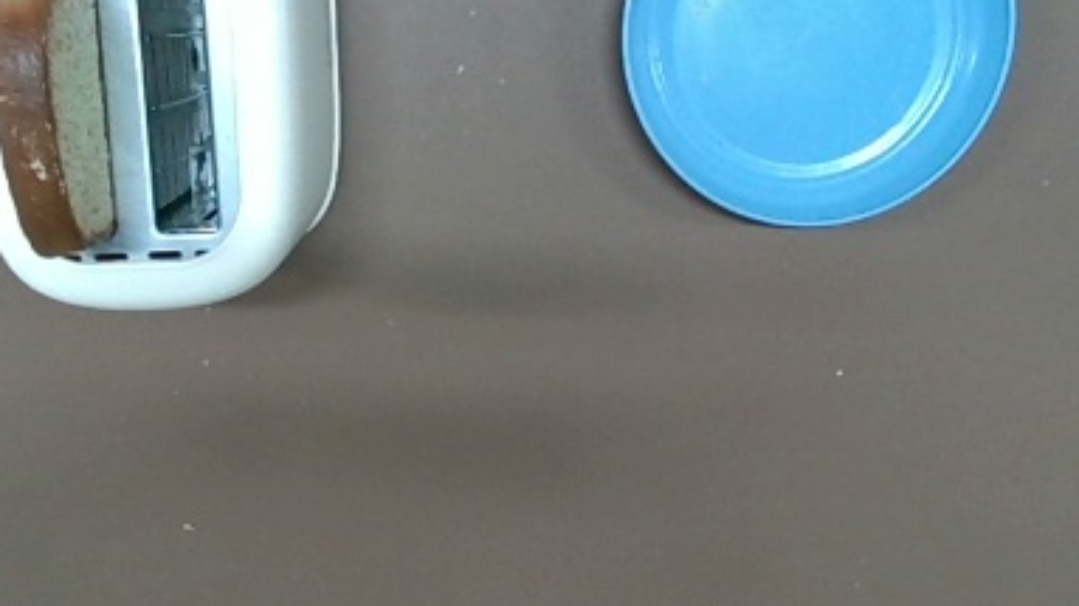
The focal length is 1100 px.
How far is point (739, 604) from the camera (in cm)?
63.4
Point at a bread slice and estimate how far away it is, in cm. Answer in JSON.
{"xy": [40, 4], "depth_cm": 35.7}
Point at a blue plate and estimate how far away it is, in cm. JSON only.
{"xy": [818, 32], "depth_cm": 56.4}
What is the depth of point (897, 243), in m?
0.592
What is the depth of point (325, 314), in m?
0.605
